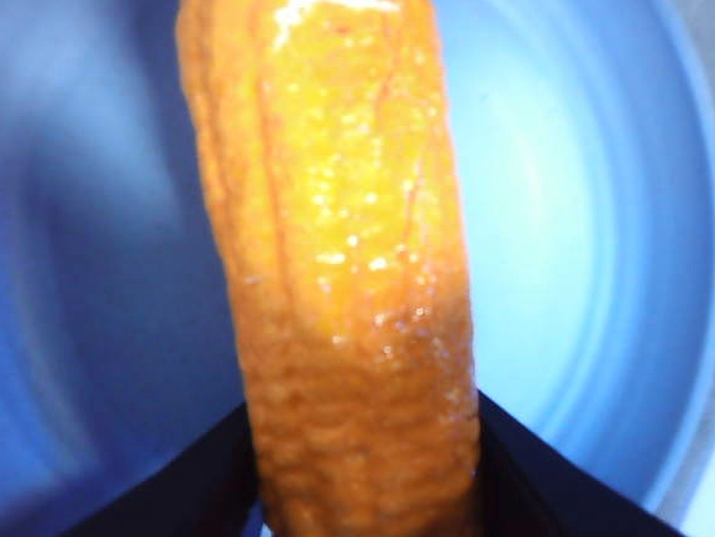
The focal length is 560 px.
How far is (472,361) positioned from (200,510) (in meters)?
0.053

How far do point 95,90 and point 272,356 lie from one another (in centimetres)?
7.1

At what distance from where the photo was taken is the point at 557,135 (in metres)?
0.184

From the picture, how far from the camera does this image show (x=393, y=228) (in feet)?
0.302

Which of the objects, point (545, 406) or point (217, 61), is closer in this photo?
point (217, 61)

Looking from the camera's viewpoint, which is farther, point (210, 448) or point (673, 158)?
point (673, 158)

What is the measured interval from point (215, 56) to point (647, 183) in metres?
0.165

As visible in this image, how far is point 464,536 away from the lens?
9.6 centimetres

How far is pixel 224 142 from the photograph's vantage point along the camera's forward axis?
90 mm

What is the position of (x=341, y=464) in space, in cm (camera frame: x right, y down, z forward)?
(-0.3, 3.2, 9.2)

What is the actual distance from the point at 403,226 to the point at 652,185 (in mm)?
145

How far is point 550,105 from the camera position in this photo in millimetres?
181

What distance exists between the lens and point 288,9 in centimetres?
8.8

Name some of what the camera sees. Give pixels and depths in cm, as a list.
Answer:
- corn (350, 252): 9.0 cm
- plate (583, 215): 19.1 cm

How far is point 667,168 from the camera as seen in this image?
0.651ft

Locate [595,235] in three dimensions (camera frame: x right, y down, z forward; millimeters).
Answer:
(82, -12, 193)

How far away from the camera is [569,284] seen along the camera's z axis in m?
0.190

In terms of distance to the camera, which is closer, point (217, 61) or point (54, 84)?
point (217, 61)
